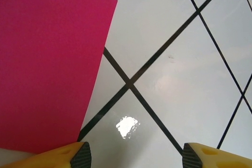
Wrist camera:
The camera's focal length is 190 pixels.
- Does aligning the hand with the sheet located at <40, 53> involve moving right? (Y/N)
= N
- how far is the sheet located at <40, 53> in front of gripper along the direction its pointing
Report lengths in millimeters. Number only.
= 18
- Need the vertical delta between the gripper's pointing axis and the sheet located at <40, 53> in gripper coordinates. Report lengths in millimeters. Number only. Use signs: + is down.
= -45
